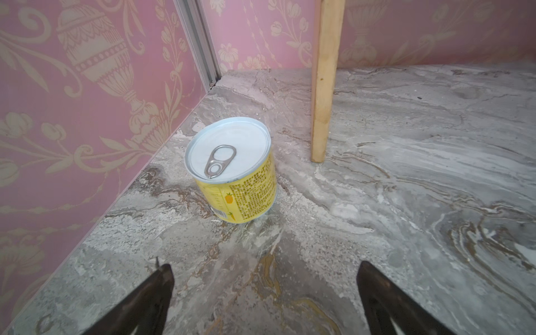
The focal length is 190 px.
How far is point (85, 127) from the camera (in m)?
0.23
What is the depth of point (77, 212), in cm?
23.2
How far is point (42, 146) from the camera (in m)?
0.20
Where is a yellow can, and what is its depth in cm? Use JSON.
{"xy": [232, 170], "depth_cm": 14.3}
